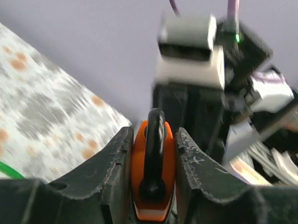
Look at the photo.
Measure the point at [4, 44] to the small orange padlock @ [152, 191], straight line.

~786 mm

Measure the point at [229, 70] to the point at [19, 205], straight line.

~285 mm

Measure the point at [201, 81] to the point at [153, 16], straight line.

~575 mm

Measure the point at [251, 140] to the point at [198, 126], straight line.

~421 mm

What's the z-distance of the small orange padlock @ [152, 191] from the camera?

~113 mm

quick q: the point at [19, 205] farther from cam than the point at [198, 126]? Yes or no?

No

